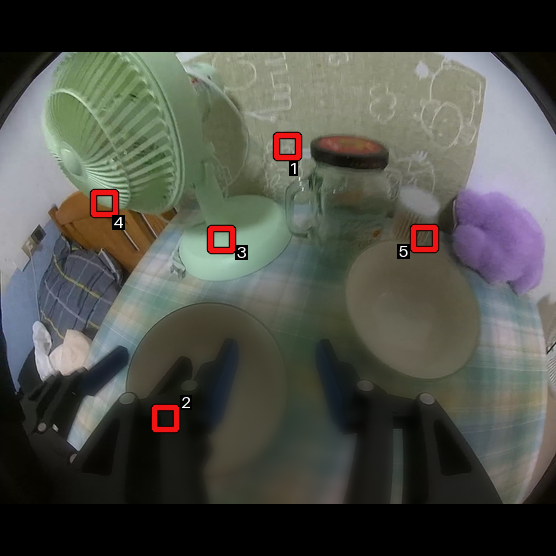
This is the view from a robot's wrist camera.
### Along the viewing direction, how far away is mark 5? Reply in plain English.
Looks like 22 cm.

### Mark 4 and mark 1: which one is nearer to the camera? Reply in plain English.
It's mark 4.

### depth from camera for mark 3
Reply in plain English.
Its depth is about 27 cm.

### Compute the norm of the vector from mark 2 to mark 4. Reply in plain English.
Best guess: 20 cm.

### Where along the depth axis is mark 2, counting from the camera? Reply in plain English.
About 6 cm.

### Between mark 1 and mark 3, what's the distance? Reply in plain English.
That's roughly 17 cm.

